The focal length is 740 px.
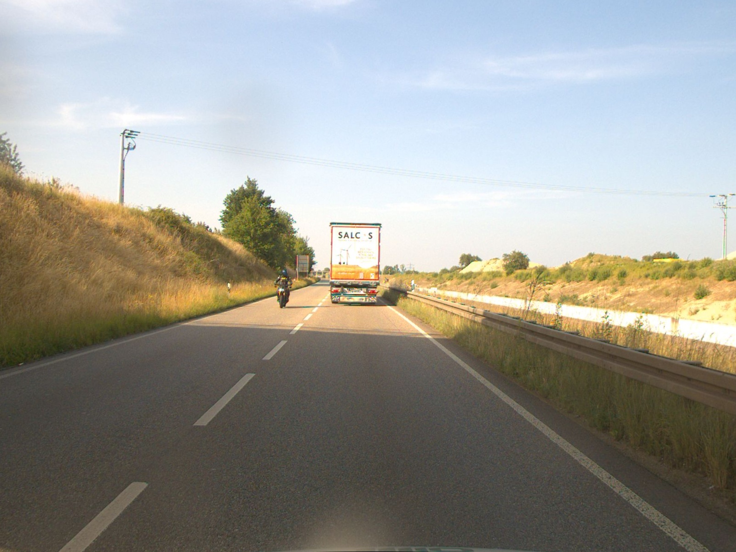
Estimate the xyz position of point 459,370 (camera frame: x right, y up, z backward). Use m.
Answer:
(1.53, -1.50, -12.37)

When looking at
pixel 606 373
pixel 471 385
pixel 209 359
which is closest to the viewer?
pixel 606 373

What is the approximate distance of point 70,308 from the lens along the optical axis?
763 inches

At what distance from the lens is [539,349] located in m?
12.6

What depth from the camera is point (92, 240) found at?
34.9 meters

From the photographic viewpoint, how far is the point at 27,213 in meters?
30.4

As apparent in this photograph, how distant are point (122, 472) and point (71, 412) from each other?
286cm

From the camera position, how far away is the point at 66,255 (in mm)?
28624

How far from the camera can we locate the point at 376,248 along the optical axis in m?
37.1

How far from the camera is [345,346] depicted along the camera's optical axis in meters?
16.4

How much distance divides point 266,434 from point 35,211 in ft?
95.4

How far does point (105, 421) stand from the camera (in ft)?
25.7

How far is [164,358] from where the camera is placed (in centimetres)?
1383

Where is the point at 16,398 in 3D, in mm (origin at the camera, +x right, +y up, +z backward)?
(-4400, -1455, -9347)

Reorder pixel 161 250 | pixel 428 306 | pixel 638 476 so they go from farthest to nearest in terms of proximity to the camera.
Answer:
pixel 161 250
pixel 428 306
pixel 638 476

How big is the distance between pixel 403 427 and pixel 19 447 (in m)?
3.61

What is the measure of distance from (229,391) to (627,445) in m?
5.09

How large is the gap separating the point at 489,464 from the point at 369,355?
27.9 feet

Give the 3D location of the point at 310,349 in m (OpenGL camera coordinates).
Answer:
(-1.21, -1.47, -15.64)

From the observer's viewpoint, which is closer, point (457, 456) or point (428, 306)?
point (457, 456)

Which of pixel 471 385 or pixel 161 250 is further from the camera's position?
pixel 161 250

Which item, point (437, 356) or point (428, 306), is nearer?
point (437, 356)

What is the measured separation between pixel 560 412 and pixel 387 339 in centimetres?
977
